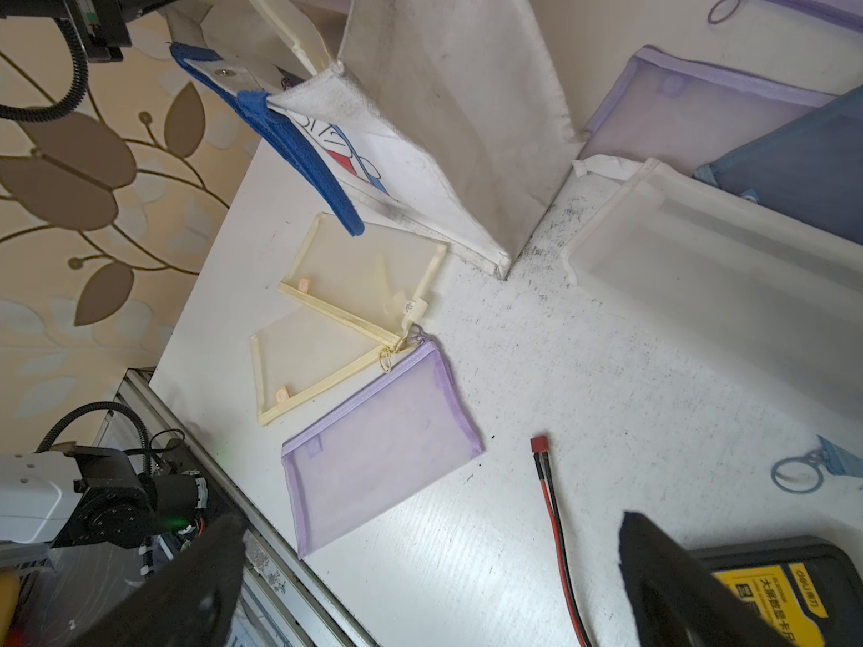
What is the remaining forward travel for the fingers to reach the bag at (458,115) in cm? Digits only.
22.7
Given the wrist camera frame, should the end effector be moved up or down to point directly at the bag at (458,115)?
up
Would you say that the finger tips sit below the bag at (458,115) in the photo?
yes
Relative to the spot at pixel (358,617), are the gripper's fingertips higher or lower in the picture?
higher
